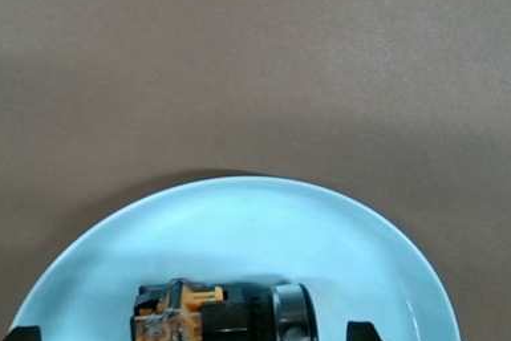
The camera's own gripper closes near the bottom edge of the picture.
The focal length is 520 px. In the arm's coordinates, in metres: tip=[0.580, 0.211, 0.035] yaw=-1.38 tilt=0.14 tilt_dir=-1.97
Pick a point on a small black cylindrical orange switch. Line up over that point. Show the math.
Small black cylindrical orange switch: at (217, 340)
Spot straight below the gripper: (194, 300)
Error right in the image ≈ 0.007 m
Error up in the image ≈ -0.011 m
Image right, in the arm's axes = (cos(yaw), sin(yaw)) = (cos(-1.38), sin(-1.38)) = (0.190, -0.982)
Image up, in the arm's axes = (-sin(yaw), cos(yaw)) = (0.982, 0.190)
Move = error right · image right + error up · image up = 0.007 · (0.190, -0.982) + (-0.011) · (0.982, 0.190) = (-0.009, -0.009) m
New position = tip + move = (0.580, 0.211) + (-0.009, -0.009) = (0.571, 0.202) m
Length of the move = √((-0.009)² + (-0.009)²) = 0.013 m
Lined up before the move (within 0.02 m)? 0.013 < 0.02, so yes
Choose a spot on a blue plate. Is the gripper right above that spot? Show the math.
Blue plate: at (385, 254)
Spot straight below the gripper: (194, 300)
Error right in the image ≈ 0.078 m
Error up in the image ≈ 0.007 m
Image right, in the arm's axes = (cos(yaw), sin(yaw)) = (cos(-1.38), sin(-1.38)) = (0.190, -0.982)
Image up, in the arm's axes = (-sin(yaw), cos(yaw)) = (0.982, 0.190)
Move = error right · image right + error up · image up = 0.078 · (0.190, -0.982) + 0.007 · (0.982, 0.190) = (0.022, -0.075) m
New position = tip + move = (0.580, 0.211) + (0.022, -0.075) = (0.602, 0.136) m
Length of the move = √(0.022² + (-0.075)²) = 0.078 m
Lined up (within 0.02 m)? 0.078 ≥ 0.02, so no
